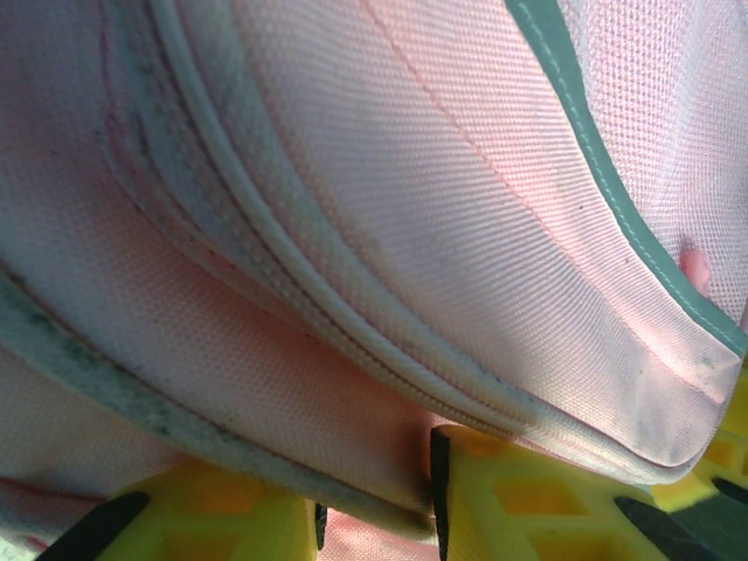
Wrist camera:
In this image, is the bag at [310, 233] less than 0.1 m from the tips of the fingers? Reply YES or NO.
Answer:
YES
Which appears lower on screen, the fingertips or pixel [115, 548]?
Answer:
pixel [115, 548]
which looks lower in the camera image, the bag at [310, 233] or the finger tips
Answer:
the finger tips
